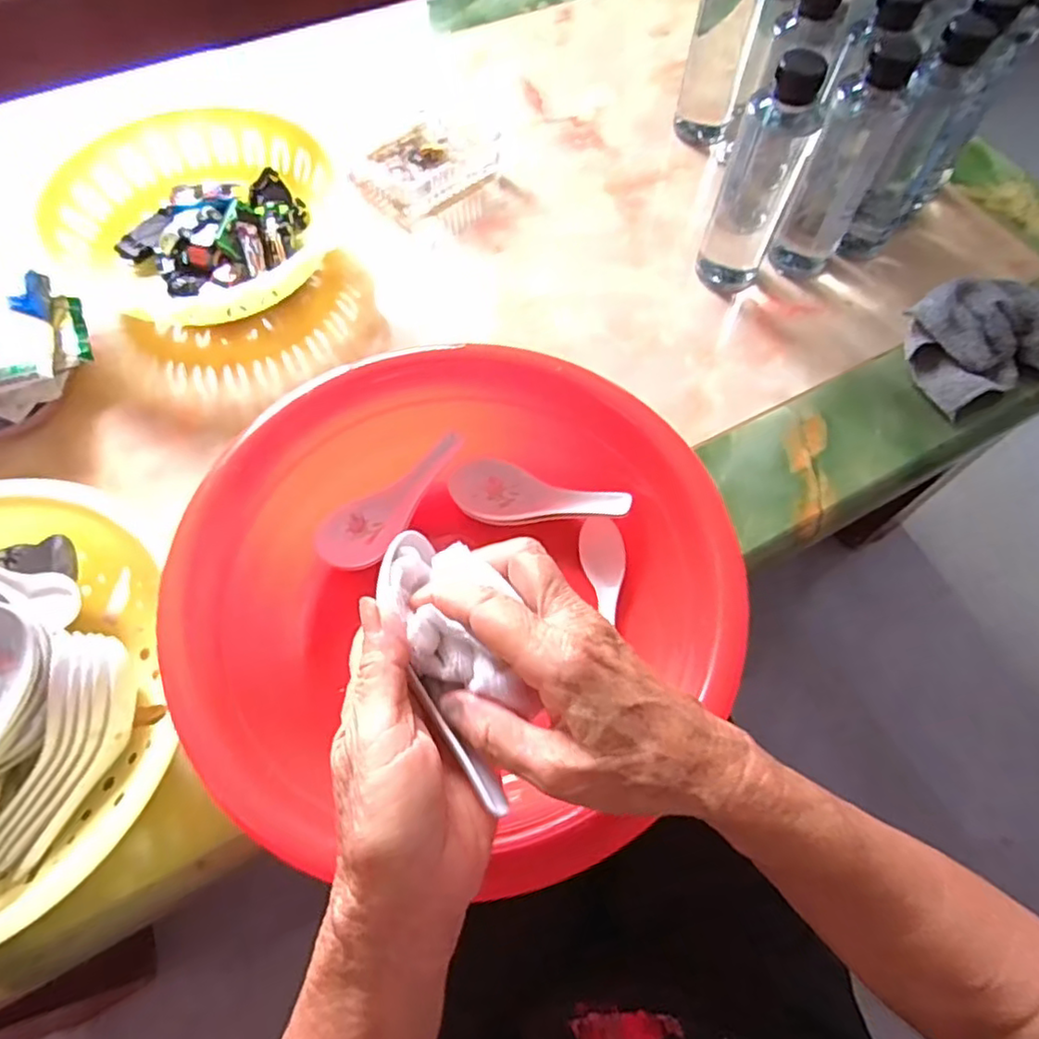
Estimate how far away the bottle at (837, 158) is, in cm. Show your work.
Opposite edges: (906, 33), (784, 276)
Actual size ≈ 21.3 cm
Size in the image = √((906 − 784)² + (276 − 33)²) = 272 px
Focal length ≈ 650 px
Distance = focal length × actual size ÷ size in the image = 650 × 21.3 ÷ 272 = 50.9 cm
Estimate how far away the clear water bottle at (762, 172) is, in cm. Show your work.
Opposite edges: (814, 51), (708, 288)
Actual size ≈ 19.6 cm
Size in the image = √((814 − 708)² + (288 − 51)²) = 260 px
Distance = focal length × actual size ÷ size in the image = 650 × 19.6 ÷ 260 = 49.0 cm
